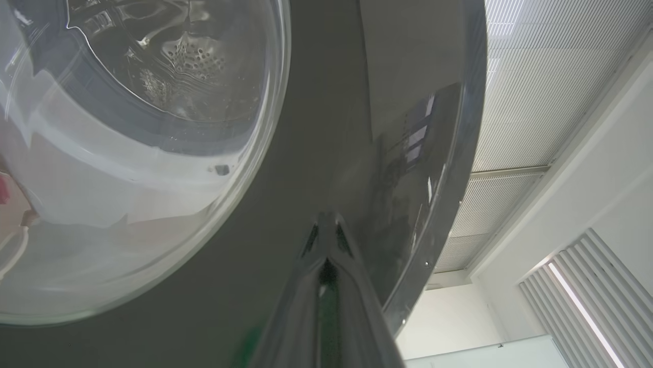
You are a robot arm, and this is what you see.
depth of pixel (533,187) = 1.82 meters
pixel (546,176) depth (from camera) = 1.71 meters
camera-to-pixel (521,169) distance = 1.69 meters
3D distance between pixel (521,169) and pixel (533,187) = 0.27 meters
